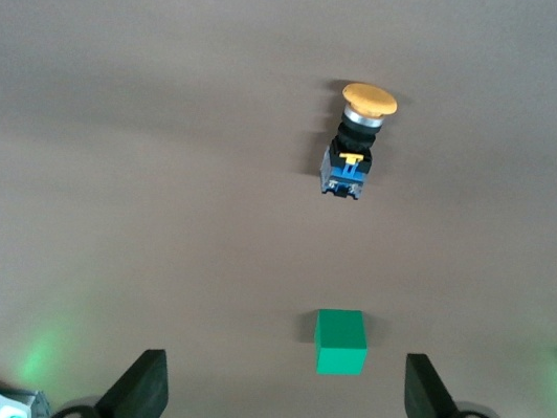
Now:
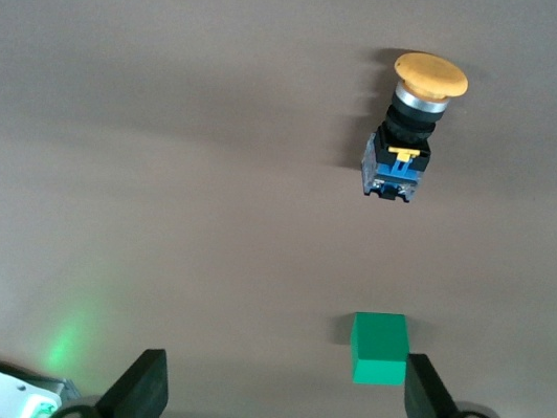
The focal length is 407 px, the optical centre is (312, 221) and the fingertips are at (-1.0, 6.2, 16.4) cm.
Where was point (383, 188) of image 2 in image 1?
[336, 188]
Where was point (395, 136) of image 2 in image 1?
[344, 146]
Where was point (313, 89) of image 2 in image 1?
[280, 109]
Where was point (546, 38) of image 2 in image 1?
[454, 75]
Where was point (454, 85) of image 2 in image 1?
[387, 106]
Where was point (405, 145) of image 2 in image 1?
[352, 151]
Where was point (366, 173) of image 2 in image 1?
[323, 176]
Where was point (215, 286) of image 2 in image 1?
[190, 288]
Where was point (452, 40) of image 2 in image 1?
[385, 74]
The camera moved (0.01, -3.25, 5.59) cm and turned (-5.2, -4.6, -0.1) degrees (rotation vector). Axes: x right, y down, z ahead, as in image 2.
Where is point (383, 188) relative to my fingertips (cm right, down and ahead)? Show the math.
Match in image 1: (336, 188)
Lens distortion: small
With the camera's turn undone = (336, 188) rotated by (5.2, 4.6, 0.1) degrees = (370, 150)
Parallax in y = 150 - 188 = -38 px
Pixels from centre = 150 - 221 = -71 px
Depth = (focal length · move down - pixels from centre · move ahead) / parallax = (407 · (-3.25) - (-71) · 5.59) / (-38) = (-1322.75 - (-396.89)) / (-38) = -925.86 / (-38) = 24.4 cm
Right of the camera = (x - centre x) · depth / focal length = (383 - 312) · 24.4 / 407 = 4.3 cm
Down from the camera = (y - centre y) · depth / focal length = (188 - 221) · 24.4 / 407 = -2.0 cm
From the fingertips = (right, down, depth) - fingertips = (4.3, -2.0, 24.4) - (-1.0, 6.2, 16.4) = (5.3, -8.2, 8.0) cm
Between the fingers? no
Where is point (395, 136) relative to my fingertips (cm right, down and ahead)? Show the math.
Match in image 1: (344, 146)
Lens distortion: small
With the camera's turn undone = (344, 146) rotated by (5.2, 4.6, 0.1) degrees = (378, 106)
Parallax in y = 106 - 136 = -30 px
Pixels from centre = 106 - 221 = -115 px
Depth = (focal length · move down - pixels from centre · move ahead) / parallax = (407 · (-3.25) - (-115) · 5.59) / (-30) = (-1322.75 - (-642.85)) / (-30) = -679.9 / (-30) = 22.7 cm
Right of the camera = (x - centre x) · depth / focal length = (395 - 312) · 22.7 / 407 = 4.6 cm
Down from the camera = (y - centre y) · depth / focal length = (136 - 221) · 22.7 / 407 = -4.7 cm
From the fingertips = (right, down, depth) - fingertips = (4.6, -4.7, 22.7) - (-1.0, 6.2, 16.4) = (5.6, -10.9, 6.3) cm
Between the fingers? no
